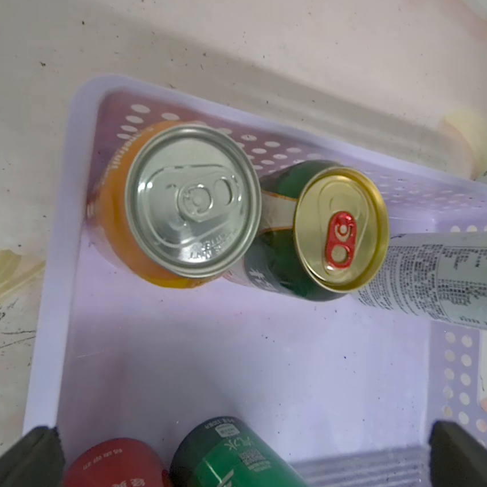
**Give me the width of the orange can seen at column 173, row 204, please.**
6.1 cm.

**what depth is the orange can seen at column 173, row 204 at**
14.4 cm.

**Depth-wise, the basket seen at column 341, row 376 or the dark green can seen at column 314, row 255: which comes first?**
The dark green can.

